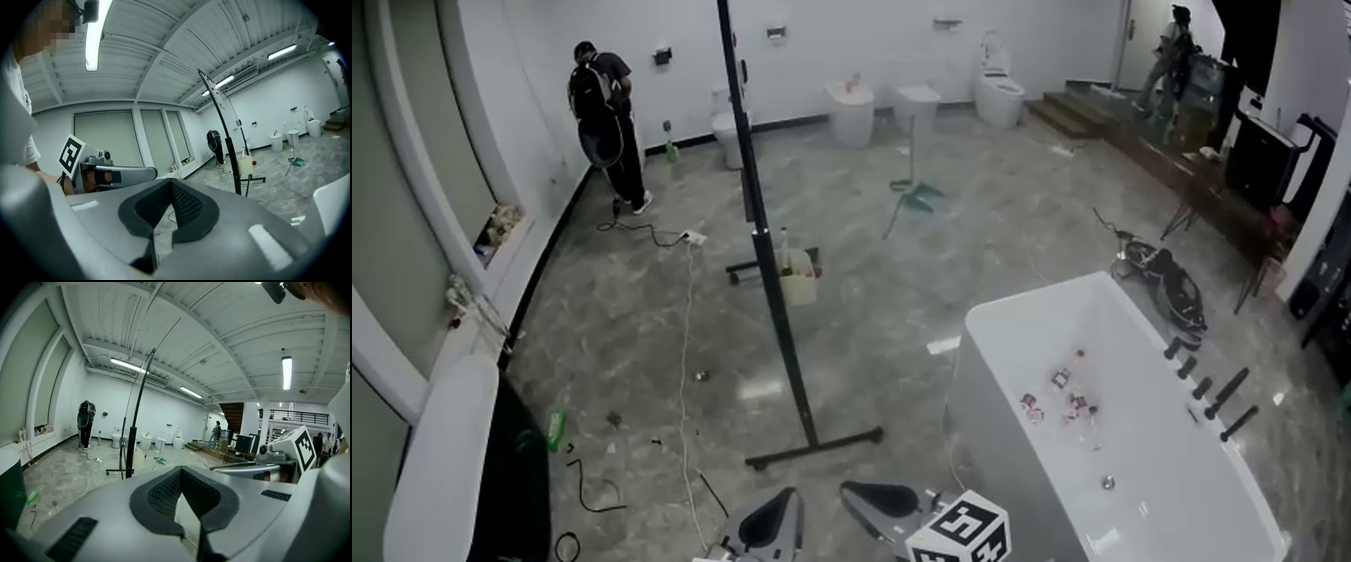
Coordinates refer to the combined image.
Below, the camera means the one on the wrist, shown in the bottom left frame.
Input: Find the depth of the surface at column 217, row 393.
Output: 3462 millimeters
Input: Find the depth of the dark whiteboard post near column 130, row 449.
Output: 526 millimeters
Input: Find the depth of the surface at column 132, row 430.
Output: 528 millimeters
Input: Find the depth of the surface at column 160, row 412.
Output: 4319 millimeters
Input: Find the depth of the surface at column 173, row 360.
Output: 2302 millimeters
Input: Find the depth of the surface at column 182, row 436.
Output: 5066 millimeters
